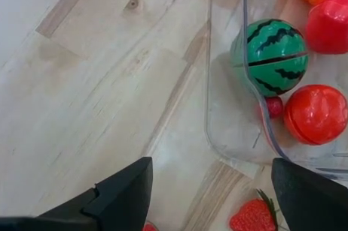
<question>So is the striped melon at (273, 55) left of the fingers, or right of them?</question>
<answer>right</answer>
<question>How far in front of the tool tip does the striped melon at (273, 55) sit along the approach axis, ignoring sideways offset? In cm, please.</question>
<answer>9.3 centimeters</answer>
